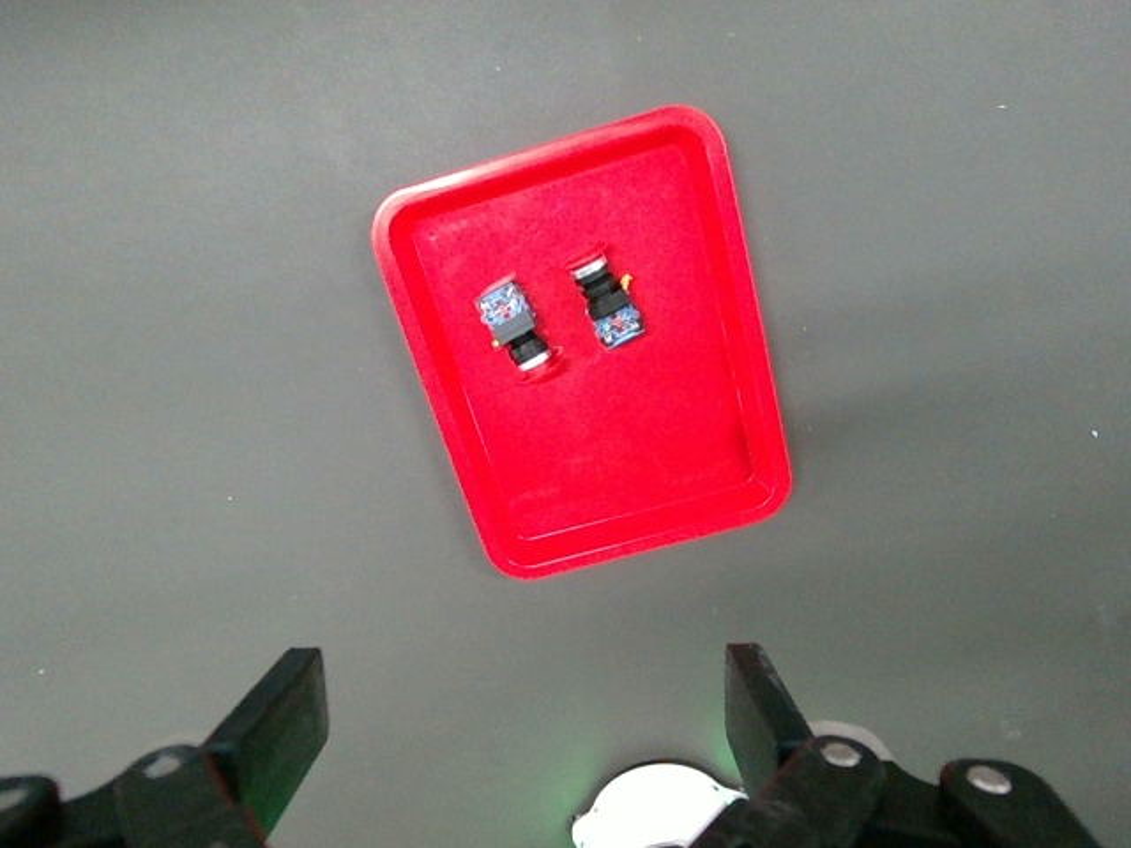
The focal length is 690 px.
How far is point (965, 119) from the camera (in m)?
0.496
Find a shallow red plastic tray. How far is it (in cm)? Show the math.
Position in the image: (645, 446)
Endpoints: (534, 149), (656, 546)
Size in the image = √((656 − 534)² + (546 − 149)²) = 415 px
Actual size ≈ 32.9 cm
Depth = focal length × actual size / size in the image = 690 × 32.9 / 415 = 54.7 cm
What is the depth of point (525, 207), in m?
0.512
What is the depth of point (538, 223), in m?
0.516
